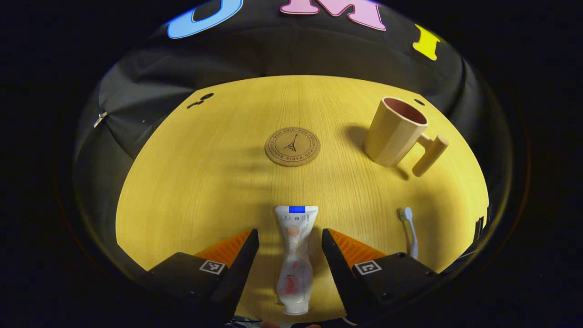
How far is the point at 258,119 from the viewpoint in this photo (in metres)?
0.290

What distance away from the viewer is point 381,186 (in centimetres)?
19.0

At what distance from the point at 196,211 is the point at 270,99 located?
0.335m

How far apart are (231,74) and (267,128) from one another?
0.402 metres

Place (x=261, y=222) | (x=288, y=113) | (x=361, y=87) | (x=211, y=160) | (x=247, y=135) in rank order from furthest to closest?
(x=361, y=87) > (x=288, y=113) > (x=247, y=135) > (x=211, y=160) > (x=261, y=222)

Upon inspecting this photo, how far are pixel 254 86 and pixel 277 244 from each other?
1.641 feet

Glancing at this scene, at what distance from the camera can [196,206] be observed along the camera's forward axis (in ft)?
0.585

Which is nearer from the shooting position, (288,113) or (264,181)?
(264,181)

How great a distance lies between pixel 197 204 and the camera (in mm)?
181

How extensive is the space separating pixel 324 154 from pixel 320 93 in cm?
25.7

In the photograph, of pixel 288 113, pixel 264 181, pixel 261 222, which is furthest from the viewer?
pixel 288 113

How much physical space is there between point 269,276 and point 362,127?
0.332 m

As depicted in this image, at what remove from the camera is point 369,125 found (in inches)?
10.90

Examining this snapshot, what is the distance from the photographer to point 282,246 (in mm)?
150

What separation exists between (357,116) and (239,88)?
15.26 inches

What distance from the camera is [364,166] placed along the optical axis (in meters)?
0.213

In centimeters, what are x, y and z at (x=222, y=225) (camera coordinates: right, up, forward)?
(-9.0, -8.4, 16.4)

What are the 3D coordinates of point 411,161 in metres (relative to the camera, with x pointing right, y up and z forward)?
(0.238, 0.018, 0.216)

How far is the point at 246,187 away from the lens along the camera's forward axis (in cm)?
19.8

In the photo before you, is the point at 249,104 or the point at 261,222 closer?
the point at 261,222

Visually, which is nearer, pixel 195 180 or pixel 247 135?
pixel 195 180

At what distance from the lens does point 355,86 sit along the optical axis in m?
0.397

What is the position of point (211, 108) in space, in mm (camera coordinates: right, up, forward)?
(-226, 195, 339)
